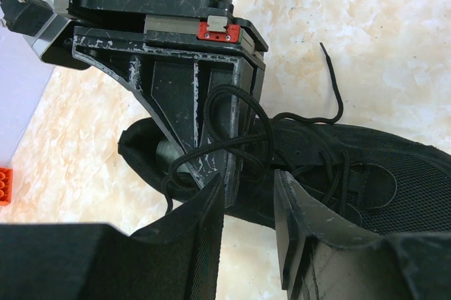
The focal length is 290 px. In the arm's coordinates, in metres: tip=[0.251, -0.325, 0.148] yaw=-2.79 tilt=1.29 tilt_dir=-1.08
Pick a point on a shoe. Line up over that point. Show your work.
Shoe: at (395, 184)
Going straight down, the gripper lands at: (317, 212)
Offset right in the picture ~ 0.066 m
Offset up in the picture ~ 0.002 m
Picture right, in the arm's axes = (cos(yaw), sin(yaw)) = (cos(-2.79), sin(-2.79)) = (-0.939, -0.344)
Picture up, in the arm's axes = (-sin(yaw), cos(yaw)) = (0.344, -0.939)
Move = offset right * picture right + offset up * picture up = 0.066 * (-0.939, -0.344) + 0.002 * (0.344, -0.939) = (-0.061, -0.025) m
Goal = tip + move = (0.251, -0.325) + (-0.061, -0.025) = (0.190, -0.350) m
Distance to move = sqrt((-0.061)**2 + (-0.025)**2) = 0.066 m
Already lined up (within 0.02 m)? 0.066 >= 0.02, so no
